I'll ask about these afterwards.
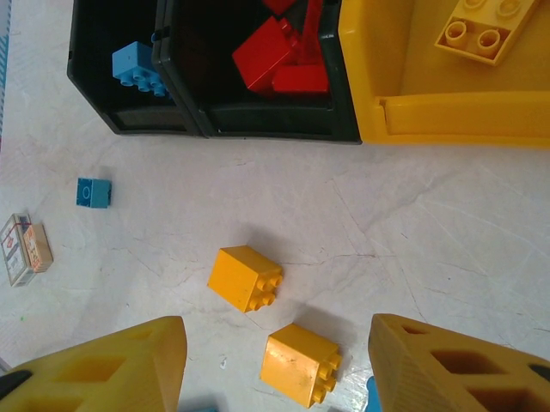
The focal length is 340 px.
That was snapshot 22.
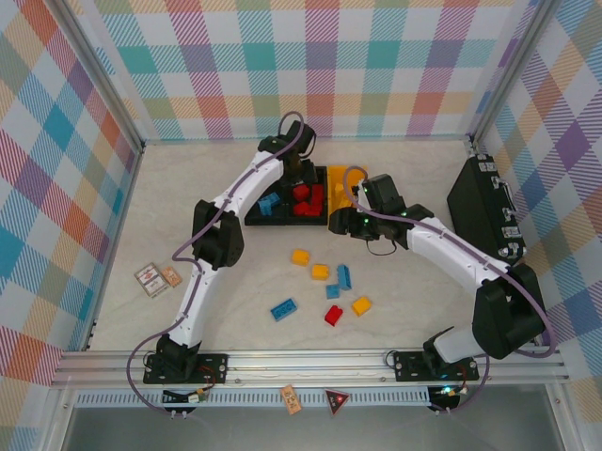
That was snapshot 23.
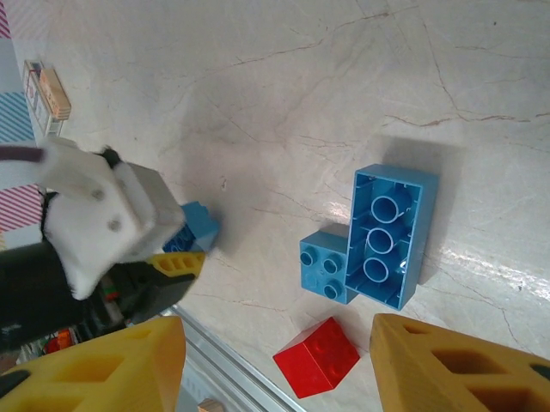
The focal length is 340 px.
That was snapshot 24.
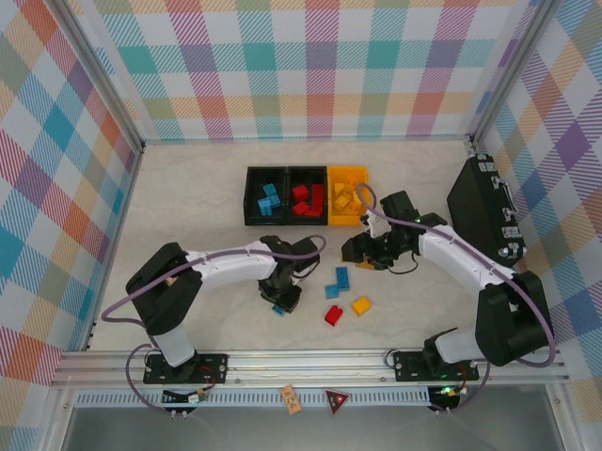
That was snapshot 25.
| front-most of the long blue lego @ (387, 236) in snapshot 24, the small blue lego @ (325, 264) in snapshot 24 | the long blue lego |
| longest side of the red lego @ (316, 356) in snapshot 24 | 4.8 centimeters |
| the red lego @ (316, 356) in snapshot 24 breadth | 3.2 centimeters |
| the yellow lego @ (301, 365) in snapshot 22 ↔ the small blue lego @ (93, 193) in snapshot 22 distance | 28.0 centimeters |
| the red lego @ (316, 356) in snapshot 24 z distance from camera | 20.0 centimeters |
